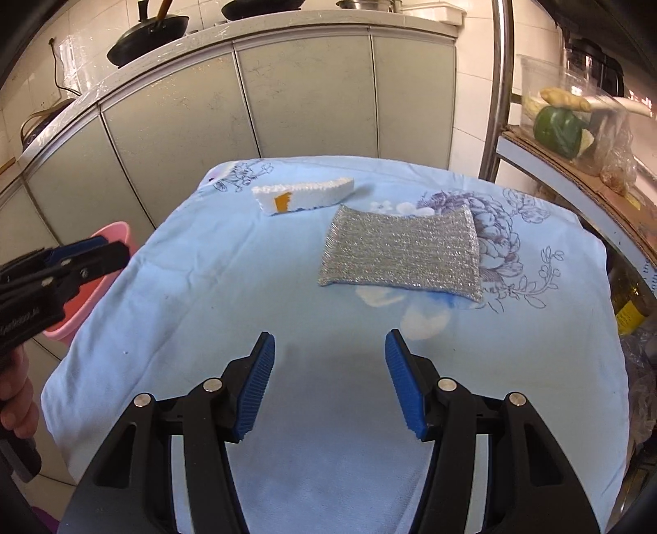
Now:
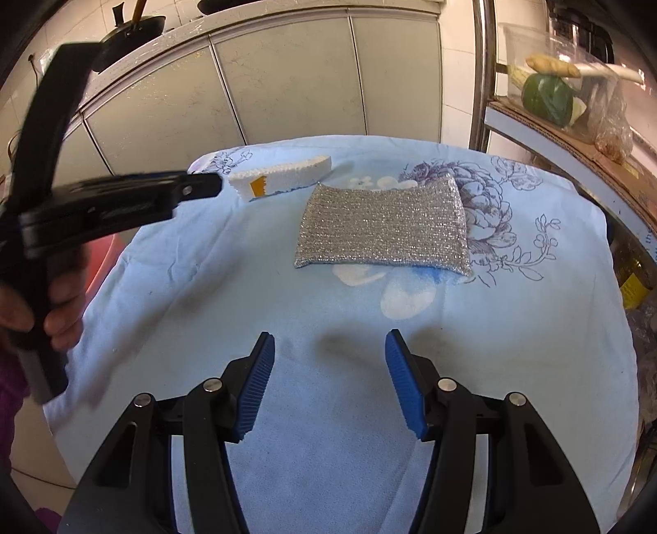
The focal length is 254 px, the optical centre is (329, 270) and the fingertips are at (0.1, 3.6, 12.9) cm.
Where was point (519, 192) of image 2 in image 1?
[528, 224]
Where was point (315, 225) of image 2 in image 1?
[339, 245]
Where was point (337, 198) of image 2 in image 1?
[360, 221]
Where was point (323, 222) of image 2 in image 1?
[347, 243]
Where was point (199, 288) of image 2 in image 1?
[220, 297]
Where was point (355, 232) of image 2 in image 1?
[378, 256]
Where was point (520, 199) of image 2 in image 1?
[528, 231]
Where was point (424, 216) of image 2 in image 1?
[442, 244]
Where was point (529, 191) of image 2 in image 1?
[537, 224]
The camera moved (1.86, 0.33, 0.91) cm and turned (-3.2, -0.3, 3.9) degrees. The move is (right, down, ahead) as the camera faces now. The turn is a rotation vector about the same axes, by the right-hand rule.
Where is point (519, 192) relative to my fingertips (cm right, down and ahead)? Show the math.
In image 1: (528, 224)
Lens distortion: too large to triangulate
Depth by eye: about 18.1 cm
Right of the camera: about 18.0 cm
Down from the camera: about -7.5 cm
Offset = (right, down, depth) - fingertips = (18.0, -7.5, 18.1) - (0.1, 3.6, 12.9) = (17.9, -11.1, 5.2) cm
Would the fingertips close on that exact spot? no
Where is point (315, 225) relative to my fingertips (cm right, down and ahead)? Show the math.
In image 1: (339, 245)
Lens distortion: small
With the camera's turn undone = (339, 245) rotated by (3.2, 0.3, -3.9) degrees = (338, 230)
Disparity in x = 338 - 315 = 23 px
Pixels from centre = 338 - 329 = 9 px
Depth = (focal length * move right - pixels from centre * move ahead) / disparity = (254 * 1.86 - 9 * 0.91) / 23 = (472.44 - 8.19) / 23 = 464.25 / 23 = 20.2 cm
Right of the camera = (x - centre x) * depth / focal length = (315 - 329) * 20.2 / 254 = -1.1 cm
Down from the camera = (y - centre y) * depth / focal length = (225 - 270) * 20.2 / 254 = -3.6 cm
Offset = (right, down, depth) - fingertips = (-1.1, -3.6, 20.2) - (0.1, 3.6, 12.9) = (-1.2, -7.2, 7.3) cm
Would the fingertips close on that exact spot? no
